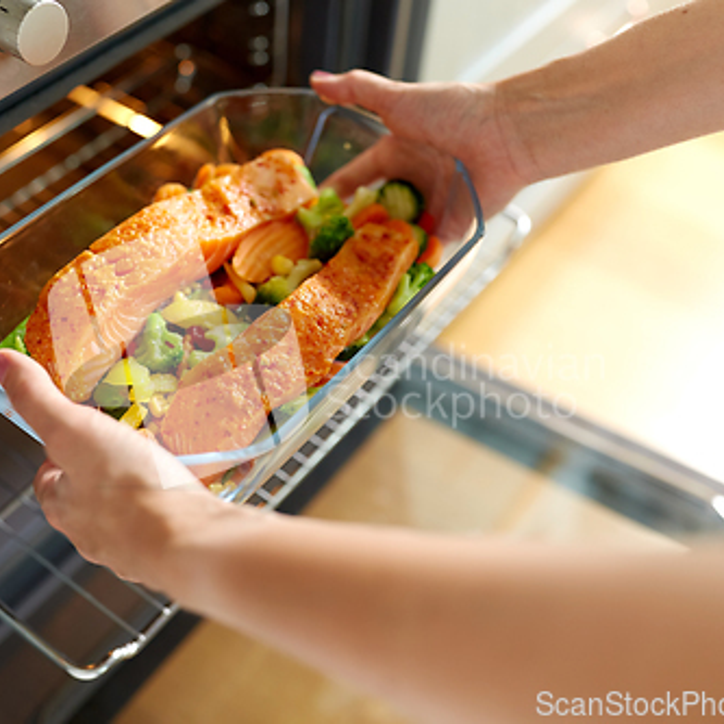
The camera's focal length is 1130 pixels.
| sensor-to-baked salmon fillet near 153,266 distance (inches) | 24.0 |
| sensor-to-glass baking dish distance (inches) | 27.1 |
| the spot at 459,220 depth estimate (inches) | 27.6 |
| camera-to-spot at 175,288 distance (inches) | 24.5 |
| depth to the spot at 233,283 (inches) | 25.3 |
